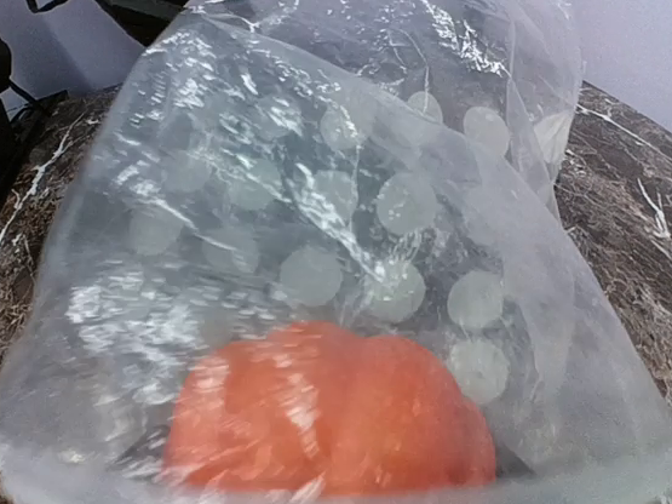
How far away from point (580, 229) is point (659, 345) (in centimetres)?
9.7

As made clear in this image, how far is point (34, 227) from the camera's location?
0.260 meters

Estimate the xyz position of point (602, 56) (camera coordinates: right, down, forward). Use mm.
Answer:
(379, -272, 458)

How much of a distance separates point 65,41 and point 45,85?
8.1cm

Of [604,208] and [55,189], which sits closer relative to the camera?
[604,208]

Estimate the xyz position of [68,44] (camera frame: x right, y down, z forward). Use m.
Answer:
(-0.390, -0.304, 0.466)

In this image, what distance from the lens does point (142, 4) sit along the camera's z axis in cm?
16.8

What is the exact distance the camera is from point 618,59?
0.436m

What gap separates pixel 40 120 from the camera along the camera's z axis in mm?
417

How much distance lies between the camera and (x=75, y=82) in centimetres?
50.6

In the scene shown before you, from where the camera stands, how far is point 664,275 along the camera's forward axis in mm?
212

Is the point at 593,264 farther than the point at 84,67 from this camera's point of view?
No

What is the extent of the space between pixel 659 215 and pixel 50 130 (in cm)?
61.9

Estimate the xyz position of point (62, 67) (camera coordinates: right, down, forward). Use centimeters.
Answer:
(-40.9, -27.6, 48.5)

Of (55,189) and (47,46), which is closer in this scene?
(55,189)

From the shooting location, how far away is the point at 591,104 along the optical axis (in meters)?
0.409

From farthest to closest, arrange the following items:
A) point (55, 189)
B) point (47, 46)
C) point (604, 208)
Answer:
1. point (47, 46)
2. point (55, 189)
3. point (604, 208)

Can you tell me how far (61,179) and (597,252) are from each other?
423 mm

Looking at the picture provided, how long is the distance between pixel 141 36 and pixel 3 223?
20.2cm

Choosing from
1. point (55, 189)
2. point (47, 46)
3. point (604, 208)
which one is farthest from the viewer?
point (47, 46)

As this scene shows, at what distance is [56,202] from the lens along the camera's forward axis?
0.283 metres

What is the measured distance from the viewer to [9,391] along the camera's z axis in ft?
0.511

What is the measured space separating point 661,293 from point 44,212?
44.4 centimetres
